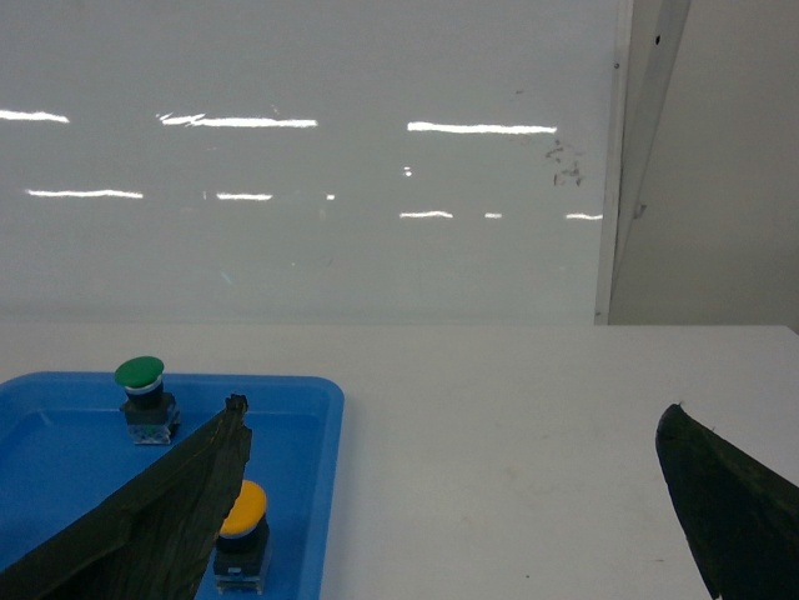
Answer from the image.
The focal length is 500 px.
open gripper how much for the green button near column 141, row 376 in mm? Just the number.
38
